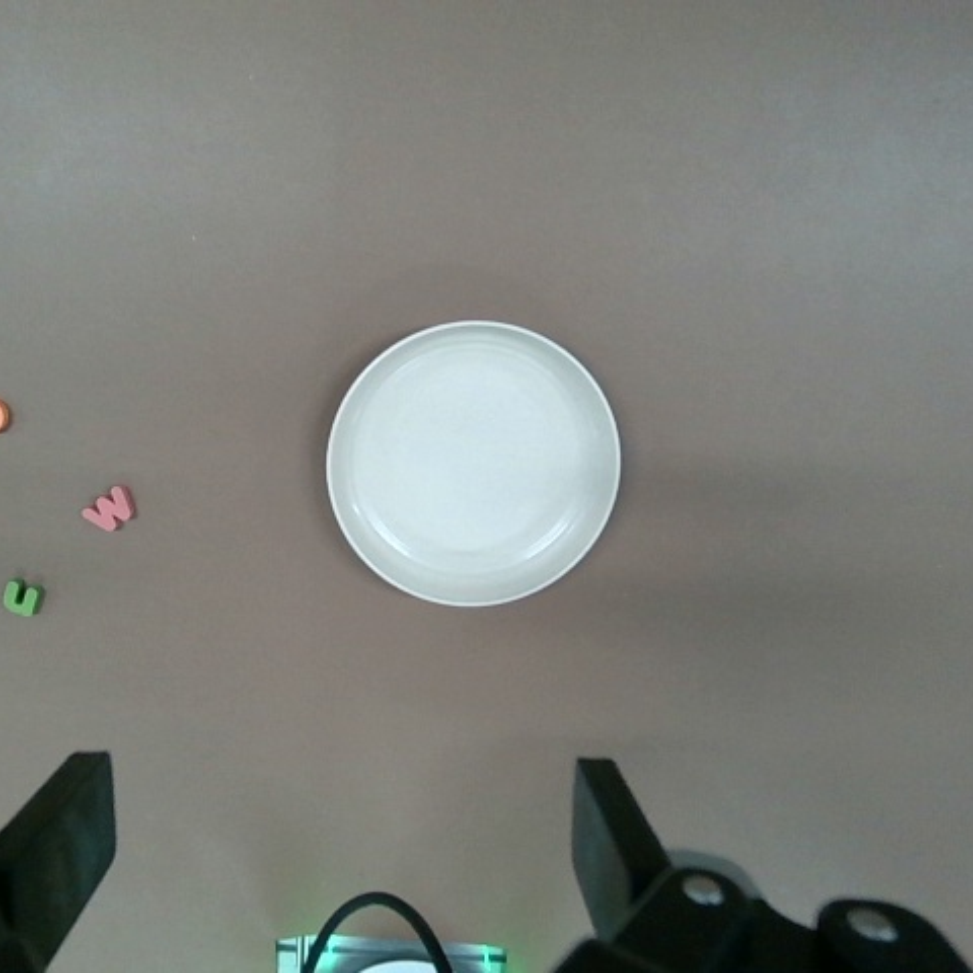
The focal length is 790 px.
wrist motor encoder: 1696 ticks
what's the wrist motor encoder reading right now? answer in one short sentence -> the wrist motor encoder reads 1696 ticks.
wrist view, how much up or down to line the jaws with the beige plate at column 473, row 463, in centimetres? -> A correction of 3.3 centimeters up.
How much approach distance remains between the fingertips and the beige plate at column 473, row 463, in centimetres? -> Around 39.0 centimeters forward.
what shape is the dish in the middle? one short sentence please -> it's round.
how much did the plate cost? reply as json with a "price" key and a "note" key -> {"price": null, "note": "can't tell the price from a photo"}
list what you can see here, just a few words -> plate, small colourful letters, black gripper fingers, black cable
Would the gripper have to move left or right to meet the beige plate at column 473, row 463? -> Right!
